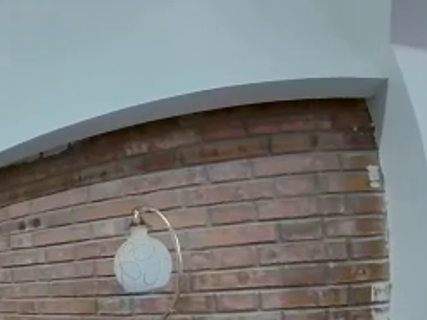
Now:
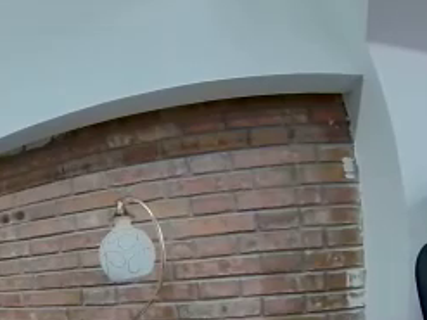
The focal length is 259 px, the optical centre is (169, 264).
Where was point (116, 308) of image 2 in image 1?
[131, 319]
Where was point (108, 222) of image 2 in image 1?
[124, 231]
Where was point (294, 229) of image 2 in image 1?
[317, 240]
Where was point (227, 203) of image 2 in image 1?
[247, 212]
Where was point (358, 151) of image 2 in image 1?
[383, 159]
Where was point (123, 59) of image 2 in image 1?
[140, 65]
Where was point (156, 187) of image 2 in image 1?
[174, 196]
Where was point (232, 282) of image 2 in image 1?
[251, 295]
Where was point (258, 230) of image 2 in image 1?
[279, 241]
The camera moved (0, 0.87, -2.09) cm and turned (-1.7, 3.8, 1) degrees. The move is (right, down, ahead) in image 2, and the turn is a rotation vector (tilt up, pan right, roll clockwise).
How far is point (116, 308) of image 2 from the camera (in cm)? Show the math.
Match in image 1: (131, 319)
Lens distortion: small
Corrected for the turn = (131, 319) rotated by (1.7, -3.8, -1) degrees = (114, 312)
Parallax in y = 312 - 308 = 4 px, too small to triangulate
Estimated depth ≈ 77.9 cm
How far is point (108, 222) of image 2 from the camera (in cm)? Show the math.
Match in image 1: (124, 231)
Lens distortion: small
Corrected for the turn = (124, 231) rotated by (1.7, -3.8, -1) degrees = (105, 224)
Parallax in x = 105 - 108 = -3 px, too small to triangulate
Estimated depth ≈ 76.4 cm
